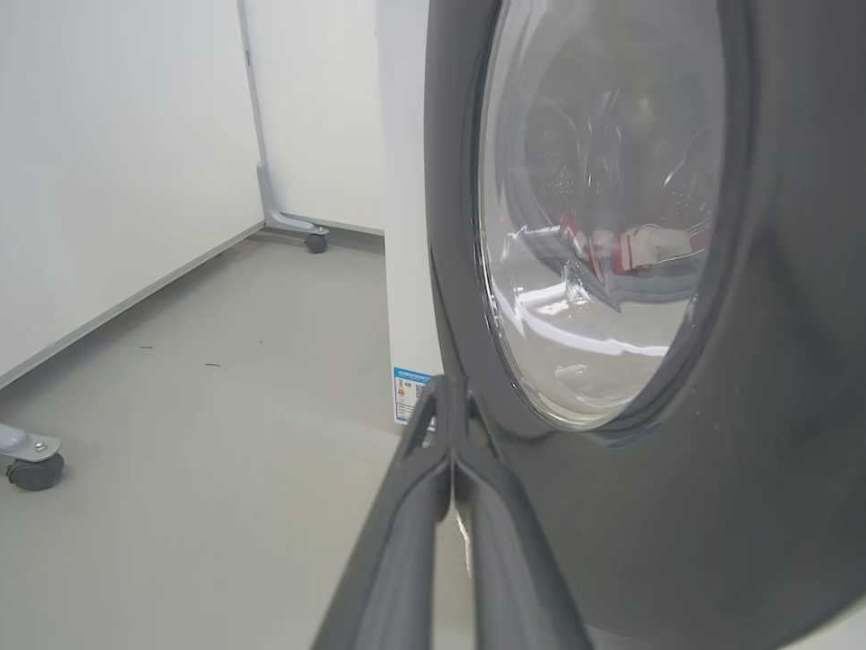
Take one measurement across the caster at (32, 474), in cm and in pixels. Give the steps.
Actual size ~ 6.6 cm
Edges: (8, 478), (61, 470)
Size in the image = sqrt((61 - 8)**2 + (478 - 470)**2) = 54 px
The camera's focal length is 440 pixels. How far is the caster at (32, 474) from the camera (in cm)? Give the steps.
Distance = focal length * actual size / size in the image = 440 * 6.6 / 54 = 53.8 cm
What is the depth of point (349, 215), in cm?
118.5
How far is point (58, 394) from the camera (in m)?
0.72
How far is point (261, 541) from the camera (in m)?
0.54
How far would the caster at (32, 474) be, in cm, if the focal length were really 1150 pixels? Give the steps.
Distance = focal length * actual size / size in the image = 1150 * 6.6 / 54 = 140.6 cm
